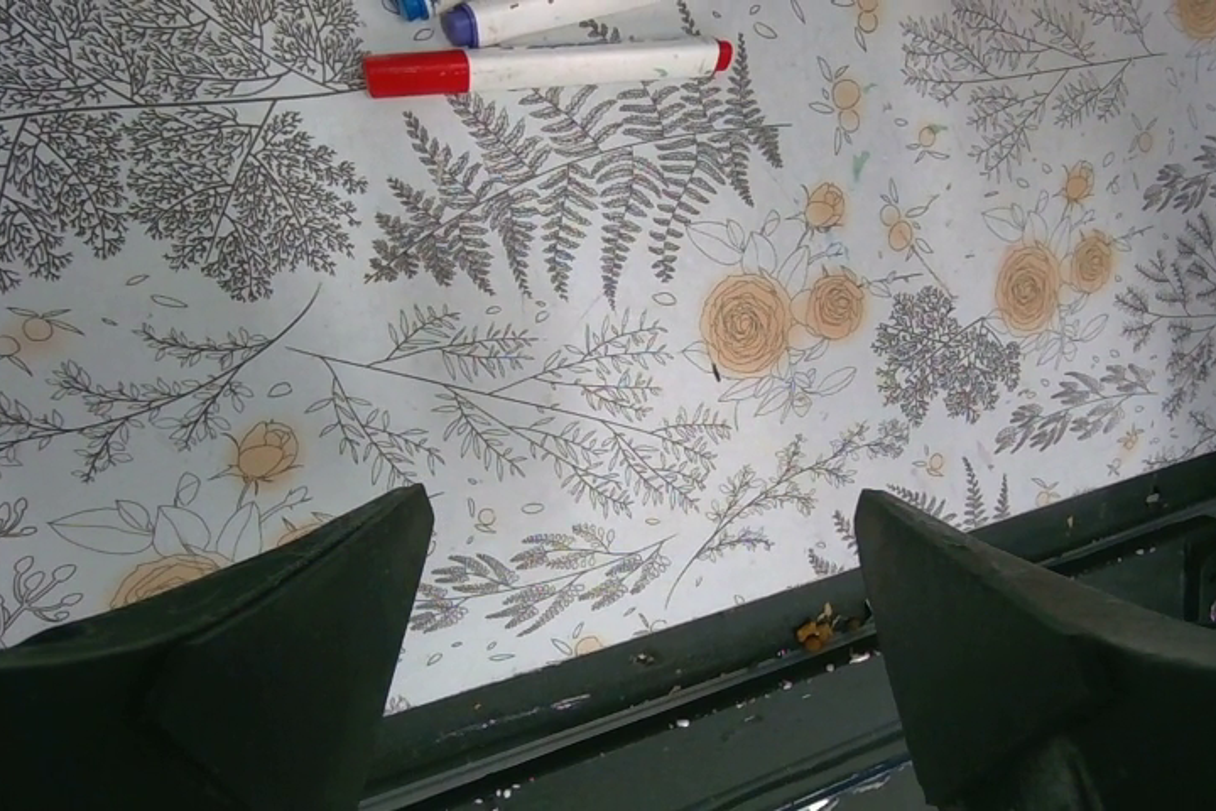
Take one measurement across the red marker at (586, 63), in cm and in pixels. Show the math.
Actual span ≈ 12.2 cm
Edges: (366, 77), (731, 54)
Apparent span = sqrt((731 - 366)^2 + (77 - 54)^2) = 366 px
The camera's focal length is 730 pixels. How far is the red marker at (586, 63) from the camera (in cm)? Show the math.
Depth = focal length * actual span / apparent span = 730 * 12.2 / 366 = 24.3 cm
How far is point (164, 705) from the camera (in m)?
0.068
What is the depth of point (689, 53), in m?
0.246
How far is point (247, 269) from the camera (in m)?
0.218
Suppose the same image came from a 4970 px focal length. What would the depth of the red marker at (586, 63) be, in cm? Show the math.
Depth = focal length * actual span / apparent span = 4970 * 12.2 / 366 = 165.7 cm
